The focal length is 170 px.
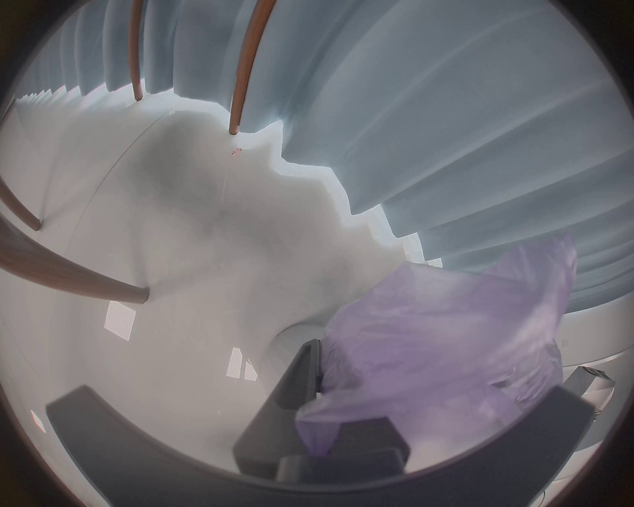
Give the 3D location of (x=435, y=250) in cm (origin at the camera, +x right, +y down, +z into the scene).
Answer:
(42.9, -1.2, 54.8)

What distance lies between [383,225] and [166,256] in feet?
1.931

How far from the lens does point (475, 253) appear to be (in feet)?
1.762

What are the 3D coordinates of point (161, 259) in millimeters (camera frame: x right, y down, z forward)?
(-280, 9, 241)

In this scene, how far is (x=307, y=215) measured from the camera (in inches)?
16.30

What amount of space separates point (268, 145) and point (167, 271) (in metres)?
0.385

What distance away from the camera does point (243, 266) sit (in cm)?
31.6

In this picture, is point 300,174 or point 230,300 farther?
point 300,174

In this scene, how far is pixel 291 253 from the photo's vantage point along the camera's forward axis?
373 millimetres

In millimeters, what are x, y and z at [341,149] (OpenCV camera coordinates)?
(60, -264, 388)

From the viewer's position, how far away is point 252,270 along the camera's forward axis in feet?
1.063

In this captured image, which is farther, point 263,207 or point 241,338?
point 263,207

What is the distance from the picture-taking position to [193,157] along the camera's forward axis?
0.299m

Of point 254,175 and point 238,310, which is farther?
point 254,175

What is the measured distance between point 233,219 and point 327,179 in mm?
290

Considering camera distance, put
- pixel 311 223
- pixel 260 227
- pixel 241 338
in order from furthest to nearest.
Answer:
pixel 311 223
pixel 260 227
pixel 241 338

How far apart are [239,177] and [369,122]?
31.5 centimetres

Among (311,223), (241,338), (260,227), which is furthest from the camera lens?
(311,223)

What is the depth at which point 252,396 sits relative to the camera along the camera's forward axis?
0.865ft

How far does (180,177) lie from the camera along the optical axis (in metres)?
0.280

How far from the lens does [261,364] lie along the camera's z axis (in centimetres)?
29.0

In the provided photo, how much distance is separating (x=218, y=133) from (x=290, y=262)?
1.240 feet

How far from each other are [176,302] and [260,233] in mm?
211
